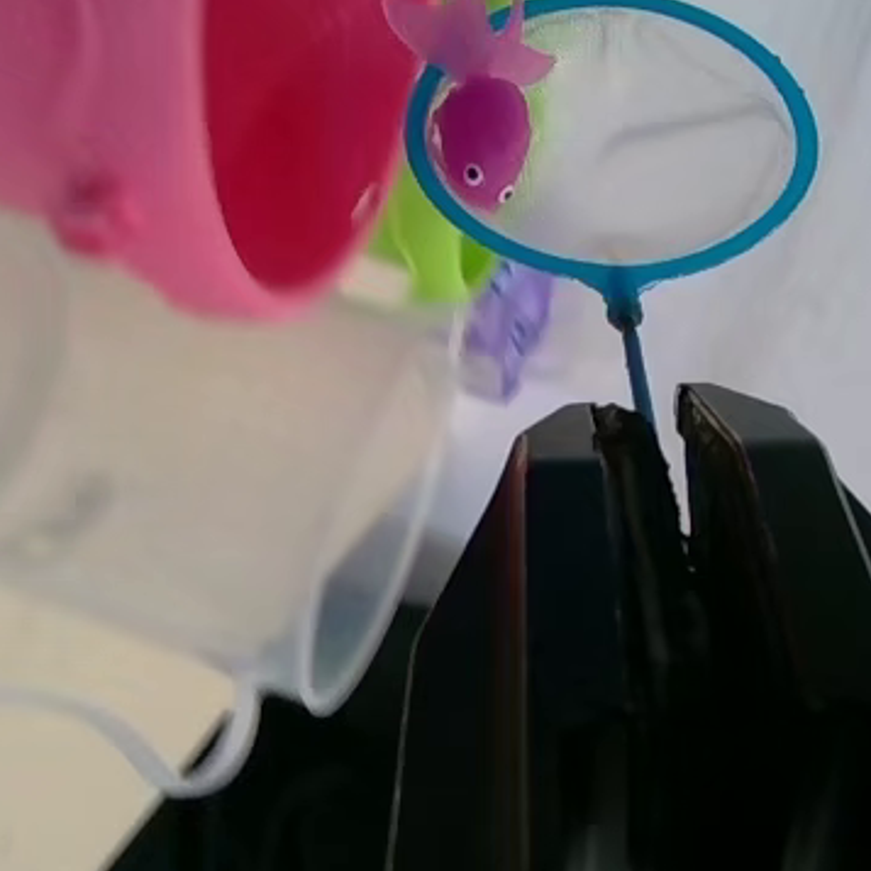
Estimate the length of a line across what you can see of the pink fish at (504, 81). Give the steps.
Real size ≈ 2.1 cm
Edges: (439, 103), (552, 65)
Apparent size = √((552 - 439)² + (103 - 65)²) = 119 px
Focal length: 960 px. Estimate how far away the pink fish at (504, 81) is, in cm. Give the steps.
Distance from the camera = focal length × real size / apparent size = 960 × 2.1 / 119 = 16.9 cm
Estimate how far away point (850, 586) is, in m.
0.064
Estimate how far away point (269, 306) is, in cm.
16.9
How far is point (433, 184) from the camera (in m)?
0.163
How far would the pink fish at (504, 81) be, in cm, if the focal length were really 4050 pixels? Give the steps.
Distance from the camera = focal length × real size / apparent size = 4050 × 2.1 / 119 = 71.5 cm
